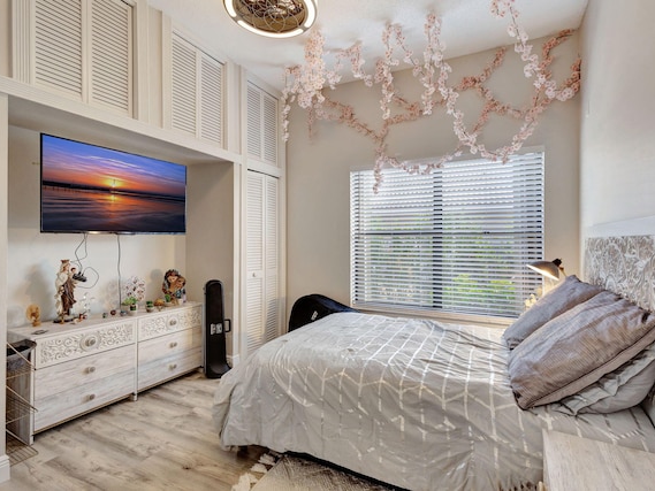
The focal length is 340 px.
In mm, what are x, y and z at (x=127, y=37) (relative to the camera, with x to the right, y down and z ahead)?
(-1439, -1498, 2492)

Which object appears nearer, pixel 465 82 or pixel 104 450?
pixel 104 450

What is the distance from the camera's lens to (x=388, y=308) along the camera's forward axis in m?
3.58

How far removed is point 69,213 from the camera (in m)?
2.44

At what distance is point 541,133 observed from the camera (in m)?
2.93

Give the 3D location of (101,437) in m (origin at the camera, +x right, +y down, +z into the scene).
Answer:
(-1.46, 1.24, 2.24)

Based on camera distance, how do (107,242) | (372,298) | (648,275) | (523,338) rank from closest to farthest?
(648,275), (523,338), (107,242), (372,298)

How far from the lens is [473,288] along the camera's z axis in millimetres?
3218

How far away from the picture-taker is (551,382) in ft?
4.45

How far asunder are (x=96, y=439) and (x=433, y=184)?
10.9 ft

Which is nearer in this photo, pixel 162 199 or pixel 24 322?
pixel 24 322

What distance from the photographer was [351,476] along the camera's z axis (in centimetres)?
182

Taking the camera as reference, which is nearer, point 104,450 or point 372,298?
point 104,450

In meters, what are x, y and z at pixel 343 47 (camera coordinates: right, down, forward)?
(0.15, -1.78, 3.10)

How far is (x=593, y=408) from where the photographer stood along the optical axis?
131 cm

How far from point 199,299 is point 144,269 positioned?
0.60 m

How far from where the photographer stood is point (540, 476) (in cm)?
128

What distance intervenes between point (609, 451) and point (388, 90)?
3.24 m

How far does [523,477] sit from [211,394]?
2.35 meters

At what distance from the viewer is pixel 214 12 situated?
2649 millimetres

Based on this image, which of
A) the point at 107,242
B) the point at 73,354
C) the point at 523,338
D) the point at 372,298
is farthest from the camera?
the point at 372,298

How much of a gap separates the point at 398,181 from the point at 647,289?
2.46 meters

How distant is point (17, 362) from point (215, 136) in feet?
7.34
